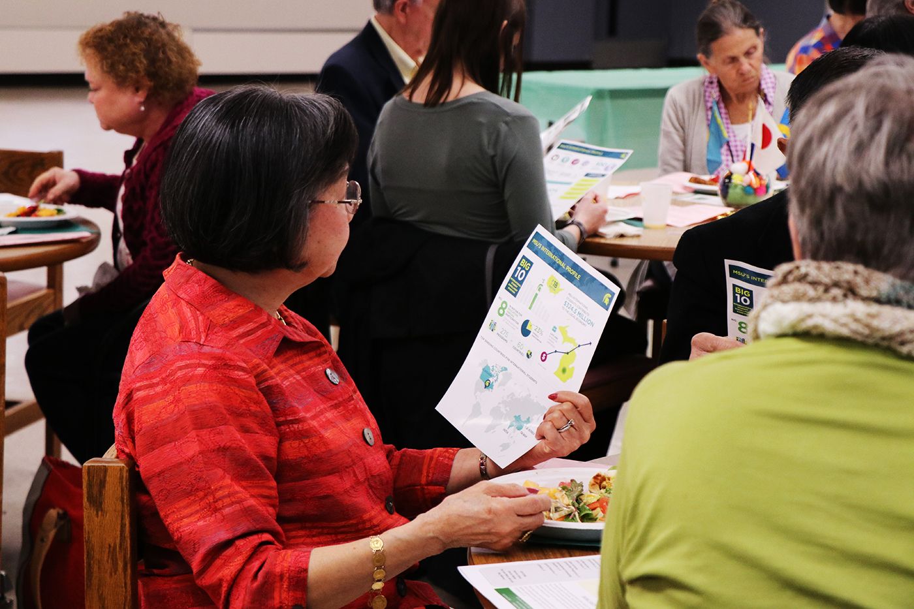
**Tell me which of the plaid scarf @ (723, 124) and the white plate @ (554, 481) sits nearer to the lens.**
Of the plaid scarf @ (723, 124) and the white plate @ (554, 481), the lower depth value goes to the white plate.

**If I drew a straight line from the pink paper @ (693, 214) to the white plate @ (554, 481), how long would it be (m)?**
The distance separating the pink paper @ (693, 214) and the white plate @ (554, 481) is roughly 1.57 m.

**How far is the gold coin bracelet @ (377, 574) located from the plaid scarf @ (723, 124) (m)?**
In the real scene, the gold coin bracelet @ (377, 574) and the plaid scarf @ (723, 124) are separated by 2.75 m, point to point.

